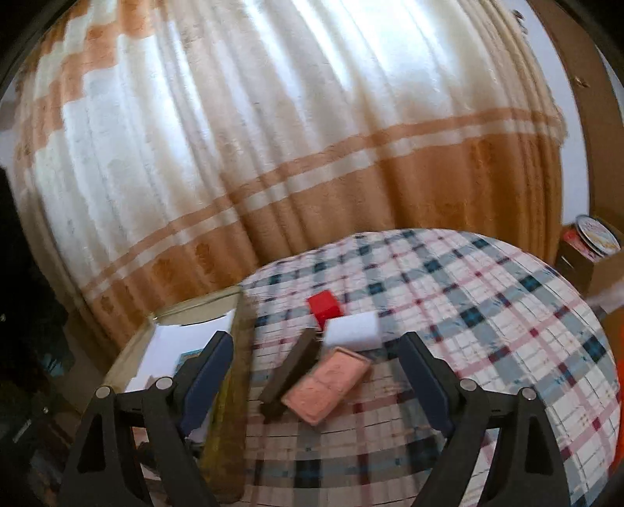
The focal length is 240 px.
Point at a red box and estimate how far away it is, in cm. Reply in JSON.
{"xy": [323, 305], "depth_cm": 25.8}
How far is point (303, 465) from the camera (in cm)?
13.3
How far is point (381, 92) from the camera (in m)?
0.374
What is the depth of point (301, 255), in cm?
46.0
